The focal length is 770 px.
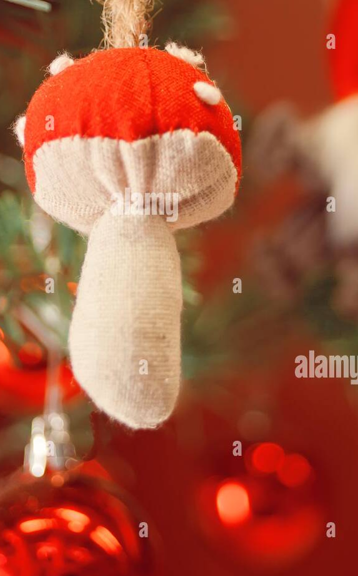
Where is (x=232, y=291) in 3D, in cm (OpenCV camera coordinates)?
(3, 0, 46)

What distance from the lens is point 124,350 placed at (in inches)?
8.4

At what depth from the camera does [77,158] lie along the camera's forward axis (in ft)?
0.70

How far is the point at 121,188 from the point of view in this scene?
22 cm

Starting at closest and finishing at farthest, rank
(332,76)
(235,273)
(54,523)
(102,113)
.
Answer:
(102,113)
(54,523)
(332,76)
(235,273)

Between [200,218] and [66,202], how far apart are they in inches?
1.7

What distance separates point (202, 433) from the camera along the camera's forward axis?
0.78 metres

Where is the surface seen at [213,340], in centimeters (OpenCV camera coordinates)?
(2, 3, 44)

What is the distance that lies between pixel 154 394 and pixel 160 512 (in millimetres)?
584

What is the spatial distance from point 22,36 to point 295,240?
192 millimetres

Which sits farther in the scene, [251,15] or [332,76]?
[251,15]

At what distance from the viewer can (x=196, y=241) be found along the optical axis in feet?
1.98

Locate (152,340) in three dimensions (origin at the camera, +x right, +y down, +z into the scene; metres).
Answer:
(-0.01, 0.01, 0.22)

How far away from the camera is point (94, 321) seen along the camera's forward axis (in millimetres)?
217

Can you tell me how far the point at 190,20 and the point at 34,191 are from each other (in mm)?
239

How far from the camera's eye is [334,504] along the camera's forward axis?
775 millimetres

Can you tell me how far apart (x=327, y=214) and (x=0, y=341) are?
0.64 ft

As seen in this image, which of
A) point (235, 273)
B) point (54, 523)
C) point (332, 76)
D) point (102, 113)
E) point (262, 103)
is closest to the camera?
point (102, 113)

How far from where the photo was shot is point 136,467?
77 centimetres

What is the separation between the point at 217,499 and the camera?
60 centimetres

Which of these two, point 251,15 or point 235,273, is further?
point 251,15

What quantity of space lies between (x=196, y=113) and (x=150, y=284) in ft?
0.17

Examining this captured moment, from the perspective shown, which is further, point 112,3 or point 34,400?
point 34,400
